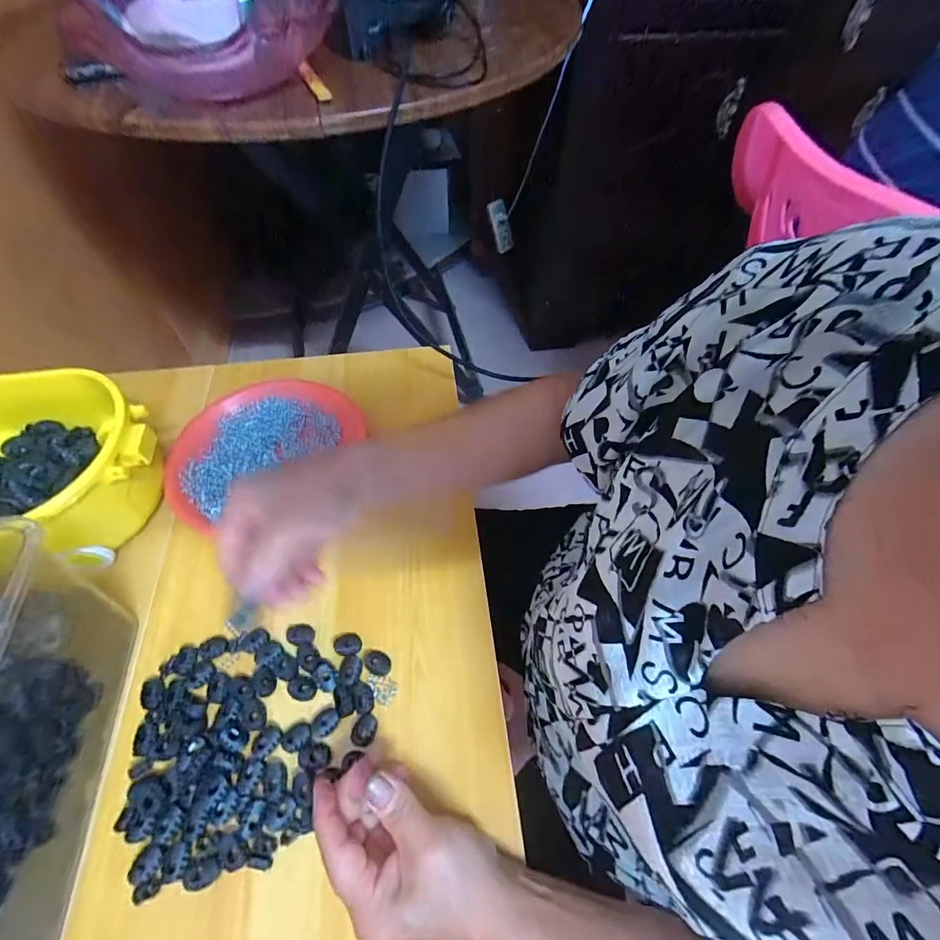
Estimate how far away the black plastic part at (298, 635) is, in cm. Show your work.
Edge pixels: (286, 635), (314, 635)
Actual span ≈ 2.4 cm
Span in pixels = 314 - 286 = 28 px
Focal length ≈ 440 px
Distance from the camera = focal length · actual span / span in pixels = 440 · 2.4 / 28 = 37.7 cm
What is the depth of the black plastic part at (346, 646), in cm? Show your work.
Edge pixels: (332, 644), (362, 644)
Actual span ≈ 2.5 cm
Span in pixels = 362 - 332 = 30 px
Distance from the camera = focal length · actual span / span in pixels = 440 · 2.5 / 30 = 36.7 cm
